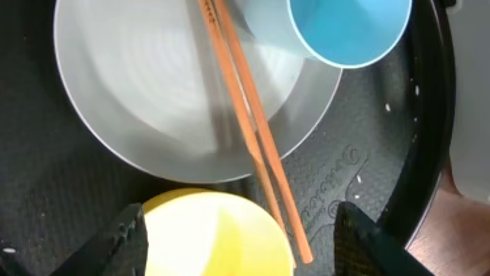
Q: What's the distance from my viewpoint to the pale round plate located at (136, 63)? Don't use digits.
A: two hundred sixty-seven millimetres
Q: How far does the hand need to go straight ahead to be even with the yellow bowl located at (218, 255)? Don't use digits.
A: one hundred thirty-seven millimetres
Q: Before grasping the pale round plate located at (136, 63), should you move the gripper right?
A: no
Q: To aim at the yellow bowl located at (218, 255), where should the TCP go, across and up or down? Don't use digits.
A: left: seventeen millimetres, then down: one hundred sixty-nine millimetres
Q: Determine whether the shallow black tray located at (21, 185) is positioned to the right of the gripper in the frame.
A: no
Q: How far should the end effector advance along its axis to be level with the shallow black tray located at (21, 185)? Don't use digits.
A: one hundred twenty-six millimetres
